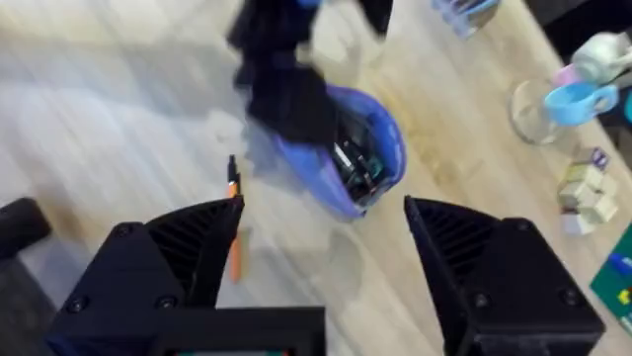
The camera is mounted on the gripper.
[INFO] point (x=350, y=93)–point (x=478, y=149) distance (inches): 9.8
[INFO] sensor-to-point (x=350, y=93) distance (inches): 15.2
[INFO] measured distance point (x=137, y=144) to point (x=603, y=29) (inches): 57.1
